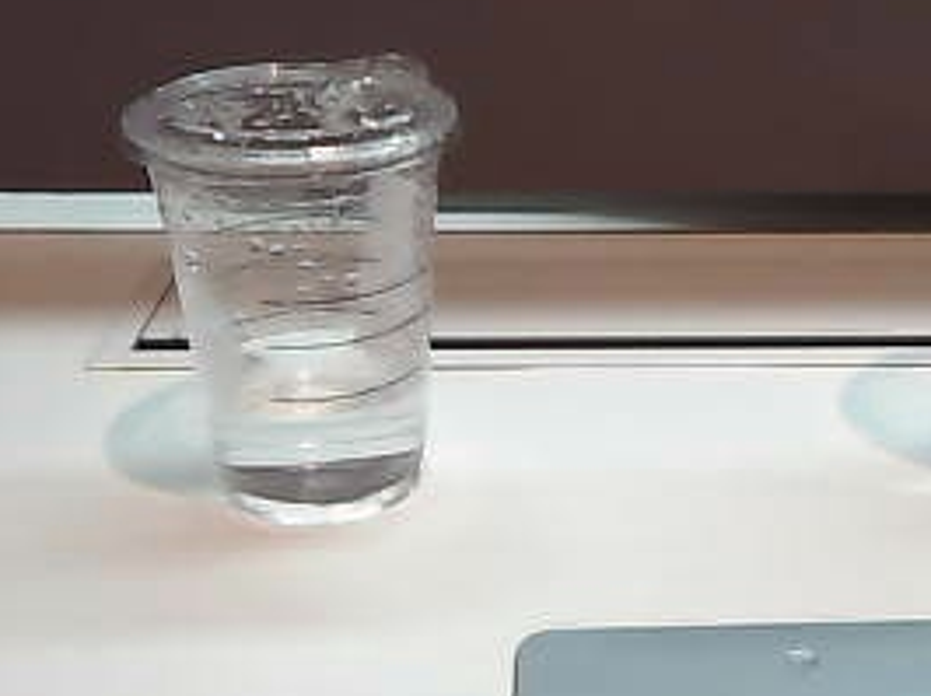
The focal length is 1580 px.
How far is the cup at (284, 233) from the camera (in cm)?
48.3
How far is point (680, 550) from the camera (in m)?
0.479
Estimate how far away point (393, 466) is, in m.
0.497
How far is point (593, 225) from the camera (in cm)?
74.0
